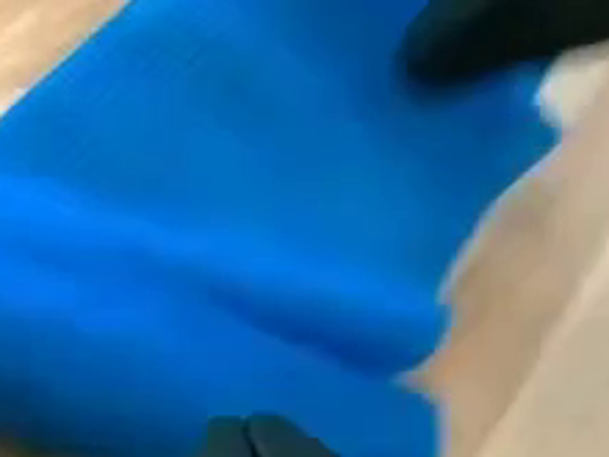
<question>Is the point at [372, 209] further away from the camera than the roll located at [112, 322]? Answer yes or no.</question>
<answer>Yes.</answer>
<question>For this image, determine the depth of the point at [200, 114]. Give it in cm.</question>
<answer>Approximately 20.4 centimeters.</answer>
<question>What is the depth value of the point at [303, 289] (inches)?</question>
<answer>Roughly 7.5 inches from the viewpoint.</answer>
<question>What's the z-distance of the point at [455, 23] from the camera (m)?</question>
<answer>Roughly 0.203 meters.</answer>
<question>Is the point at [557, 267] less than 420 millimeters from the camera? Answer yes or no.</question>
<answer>Yes.</answer>
